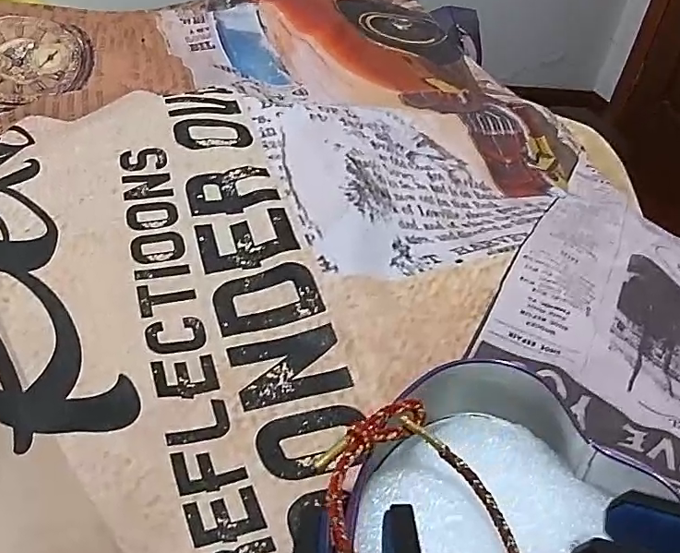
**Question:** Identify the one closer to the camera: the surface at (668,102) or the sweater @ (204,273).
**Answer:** The camera can't see the sweater from here.

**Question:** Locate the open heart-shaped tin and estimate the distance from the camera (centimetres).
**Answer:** (561,447), 15.7 cm

